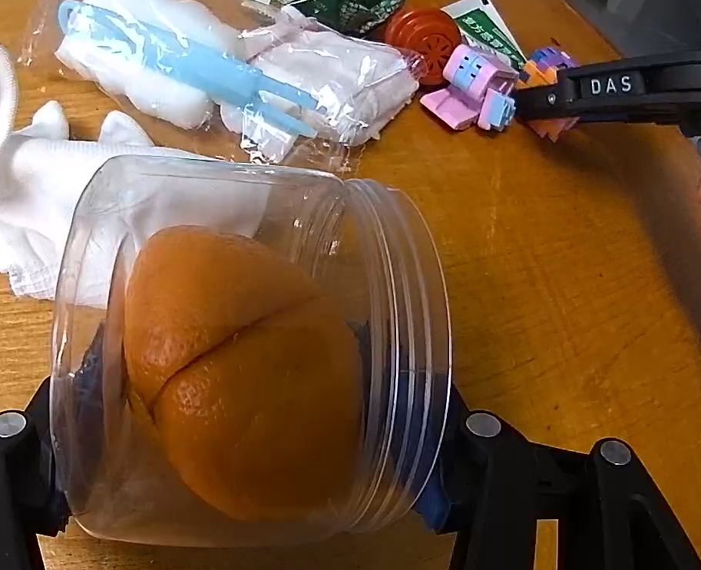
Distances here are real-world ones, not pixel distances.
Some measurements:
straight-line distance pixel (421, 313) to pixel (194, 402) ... 4 centimetres.
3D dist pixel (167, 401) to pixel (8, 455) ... 3 centimetres.
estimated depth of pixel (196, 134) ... 17 centimetres.
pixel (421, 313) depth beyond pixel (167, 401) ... 2 centimetres.
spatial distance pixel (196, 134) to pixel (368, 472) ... 15 centimetres.
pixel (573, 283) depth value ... 21 centimetres.
